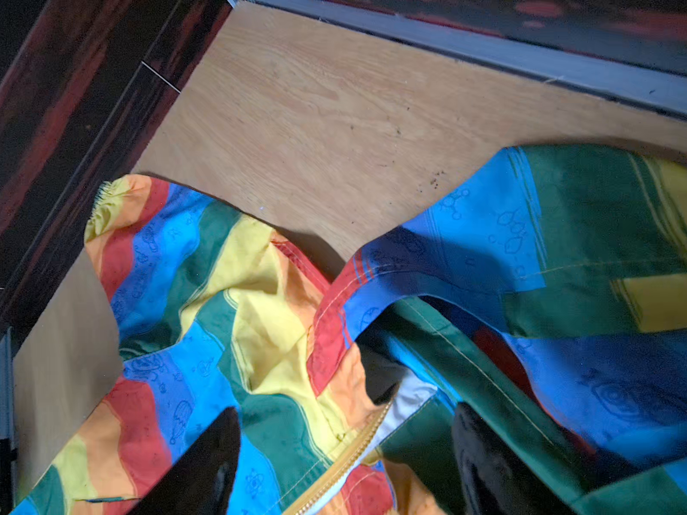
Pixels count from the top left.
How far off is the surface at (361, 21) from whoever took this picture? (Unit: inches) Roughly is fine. Close to 12 inches.
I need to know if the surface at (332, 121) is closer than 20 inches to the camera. Yes.
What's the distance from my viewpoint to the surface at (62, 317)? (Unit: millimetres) It's 428 millimetres away.
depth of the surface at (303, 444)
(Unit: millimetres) It's roughly 204 millimetres from the lens.
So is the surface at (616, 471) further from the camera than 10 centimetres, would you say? Yes.
